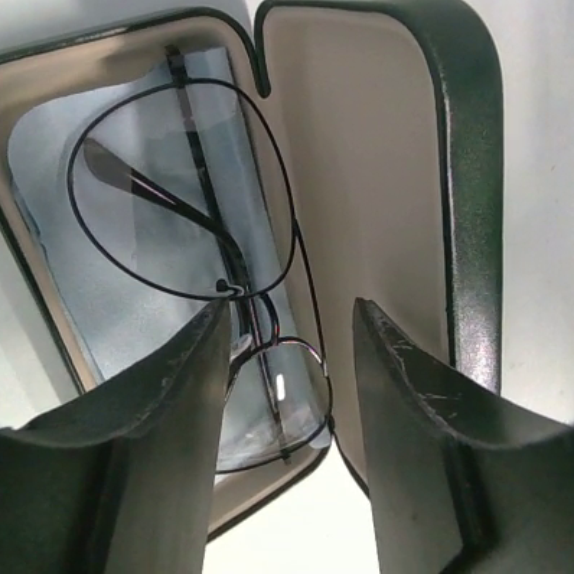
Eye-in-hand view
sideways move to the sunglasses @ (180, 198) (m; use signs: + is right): -0.030
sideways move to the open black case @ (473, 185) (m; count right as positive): 0.031
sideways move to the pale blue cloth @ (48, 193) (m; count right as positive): -0.058
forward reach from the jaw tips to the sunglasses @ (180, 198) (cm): 2.4
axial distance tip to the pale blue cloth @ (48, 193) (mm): 12
